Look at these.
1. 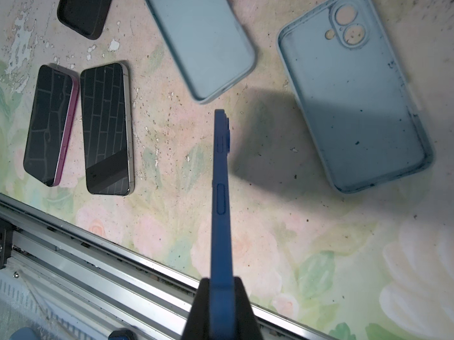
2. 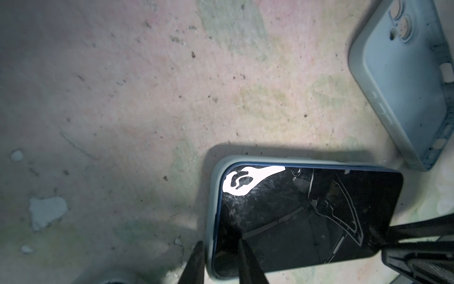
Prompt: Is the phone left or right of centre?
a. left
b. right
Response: b

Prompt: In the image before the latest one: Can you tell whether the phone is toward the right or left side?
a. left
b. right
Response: a

